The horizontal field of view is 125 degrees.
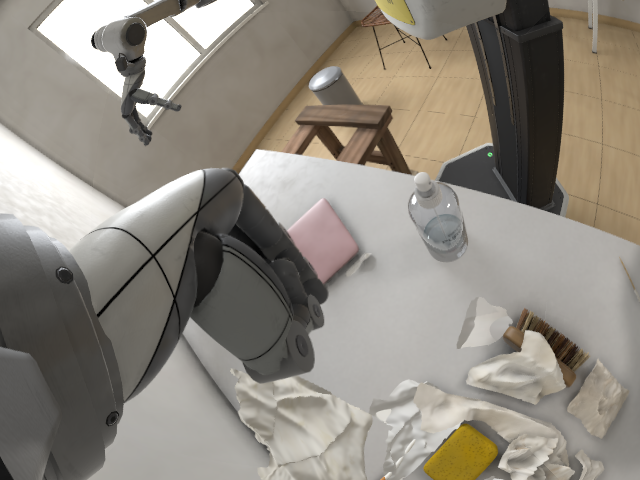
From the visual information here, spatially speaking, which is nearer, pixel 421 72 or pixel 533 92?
pixel 533 92

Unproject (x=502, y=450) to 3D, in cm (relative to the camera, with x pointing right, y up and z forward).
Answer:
(22.0, -25.4, 23.9)

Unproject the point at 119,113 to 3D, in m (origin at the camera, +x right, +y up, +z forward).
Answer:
(-1.431, 0.903, 1.607)

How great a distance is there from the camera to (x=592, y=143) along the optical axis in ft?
3.057

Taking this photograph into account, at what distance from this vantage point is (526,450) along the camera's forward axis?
0.204 metres

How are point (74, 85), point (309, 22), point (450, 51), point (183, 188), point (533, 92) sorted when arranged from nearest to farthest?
point (183, 188) → point (533, 92) → point (74, 85) → point (450, 51) → point (309, 22)

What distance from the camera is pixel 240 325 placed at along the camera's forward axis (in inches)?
3.38

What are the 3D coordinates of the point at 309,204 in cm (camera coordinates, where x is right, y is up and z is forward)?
(-2.2, 7.4, 60.5)

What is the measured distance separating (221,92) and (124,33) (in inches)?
77.40

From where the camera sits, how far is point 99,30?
0.371 metres

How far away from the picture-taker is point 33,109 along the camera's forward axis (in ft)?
3.708

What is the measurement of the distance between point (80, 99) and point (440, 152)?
2.341 metres

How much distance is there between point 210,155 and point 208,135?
0.170 m

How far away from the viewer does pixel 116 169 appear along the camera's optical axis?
5.678 ft

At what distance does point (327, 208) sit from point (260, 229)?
40.7 cm

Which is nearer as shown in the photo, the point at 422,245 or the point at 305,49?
the point at 422,245

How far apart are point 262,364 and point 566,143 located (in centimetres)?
162.6

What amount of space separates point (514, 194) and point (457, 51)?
1577 millimetres

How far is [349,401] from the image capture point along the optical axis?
14.85 inches

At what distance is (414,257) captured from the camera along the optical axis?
42.7cm

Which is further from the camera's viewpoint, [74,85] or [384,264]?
[74,85]

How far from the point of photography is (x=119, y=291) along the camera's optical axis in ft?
0.166

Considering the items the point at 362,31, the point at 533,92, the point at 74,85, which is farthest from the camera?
the point at 362,31
